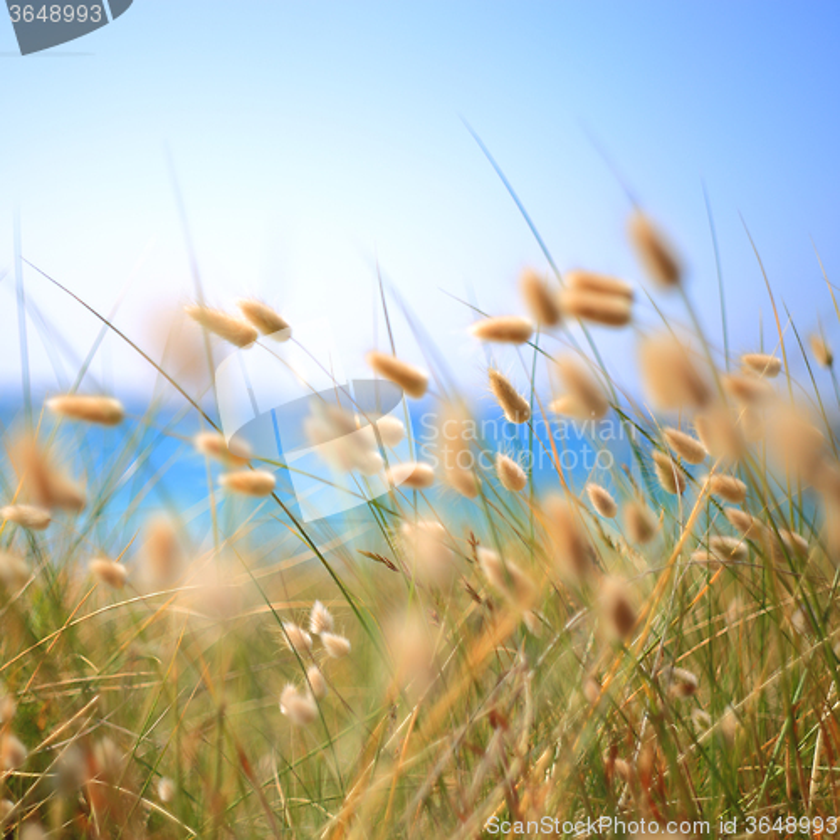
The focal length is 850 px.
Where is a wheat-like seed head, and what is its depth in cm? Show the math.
Position in the image: (88, 409)
Edges: (46, 404), (125, 414)
Size in pixels = √((125 − 46)² + (414 − 404)²) = 80 px
Real size ≈ 3.1 cm
Distance = focal length × real size ÷ size in pixels = 850 × 3.1 ÷ 80 = 32.9 cm
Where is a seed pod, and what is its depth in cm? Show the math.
Position in the image: (654, 252)
Edges: (634, 214), (674, 286)
Size in pixels = √((674 − 634)² + (286 − 214)²) = 82 px
Real size ≈ 3.1 cm
Distance = focal length × real size ÷ size in pixels = 850 × 3.1 ÷ 82 = 32.1 cm
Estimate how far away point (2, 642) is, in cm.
39.4
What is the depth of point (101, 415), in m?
0.33
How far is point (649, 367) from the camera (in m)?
0.29
